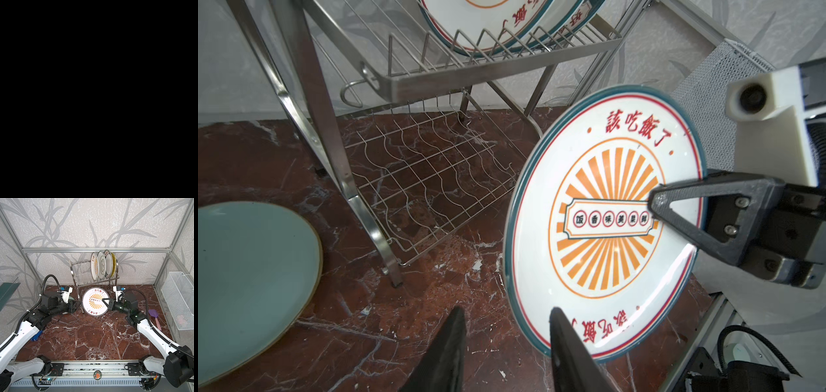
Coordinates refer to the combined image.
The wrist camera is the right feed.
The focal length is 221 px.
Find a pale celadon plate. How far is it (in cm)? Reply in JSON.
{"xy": [249, 278], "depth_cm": 28.1}
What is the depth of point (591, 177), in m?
0.144
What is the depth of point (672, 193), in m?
0.168
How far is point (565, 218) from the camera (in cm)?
14.3
